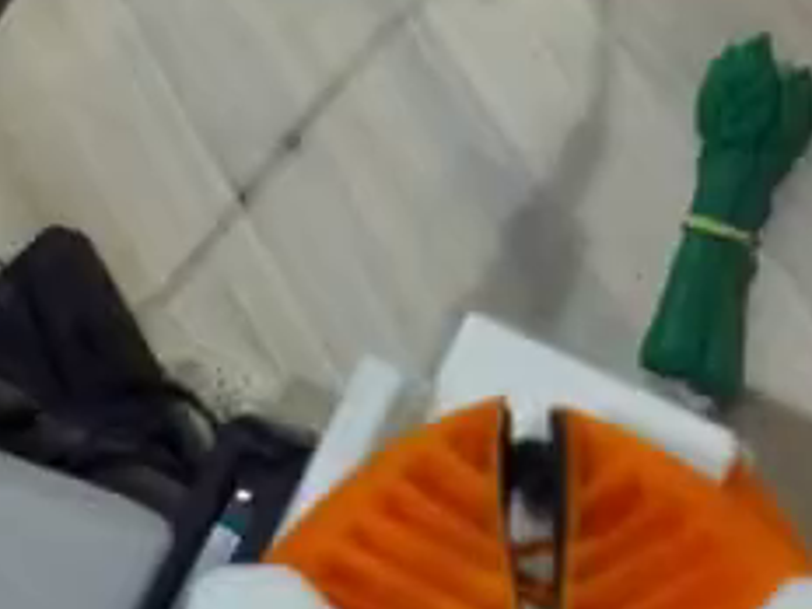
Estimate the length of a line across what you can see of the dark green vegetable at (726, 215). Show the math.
True span ~ 9.6 cm
Edge pixels: (680, 384), (773, 50)
Span in pixels = sqrt((773 - 680)**2 + (384 - 50)**2) = 347 px
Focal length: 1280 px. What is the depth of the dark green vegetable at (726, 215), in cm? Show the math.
Distance from the camera = focal length * true span / span in pixels = 1280 * 9.6 / 347 = 35.4 cm
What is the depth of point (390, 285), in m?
0.42
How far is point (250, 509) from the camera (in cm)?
21.7
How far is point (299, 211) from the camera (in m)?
0.44
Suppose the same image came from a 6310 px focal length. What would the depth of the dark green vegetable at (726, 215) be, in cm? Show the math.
Distance from the camera = focal length * true span / span in pixels = 6310 * 9.6 / 347 = 174.6 cm
